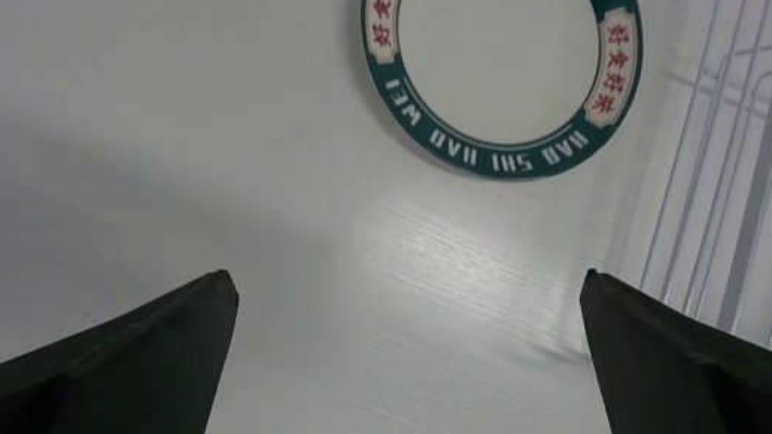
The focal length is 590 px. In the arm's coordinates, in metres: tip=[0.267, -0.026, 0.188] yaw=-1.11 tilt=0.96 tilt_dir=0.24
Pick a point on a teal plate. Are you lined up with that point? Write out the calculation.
Teal plate: at (504, 26)
Where the gripper would land, going straight down: (321, 261)
Offset right in the image ≈ 0.110 m
Offset up in the image ≈ 0.143 m
Image right, in the arm's axes = (cos(yaw), sin(yaw)) = (cos(-1.11), sin(-1.11)) = (0.445, -0.896)
Image up, in the arm's axes = (-sin(yaw), cos(yaw)) = (0.896, 0.445)
Move = offset right × image right + offset up × image up = 0.110 × (0.445, -0.896) + 0.143 × (0.896, 0.445) = (0.177, -0.035) m
Goal = tip + move = (0.267, -0.026) + (0.177, -0.035) = (0.444, -0.061) m
Length of the move = √(0.177² + (-0.035)²) = 0.180 m
Lined up (within 0.02 m)? 0.180 ≥ 0.02, so no
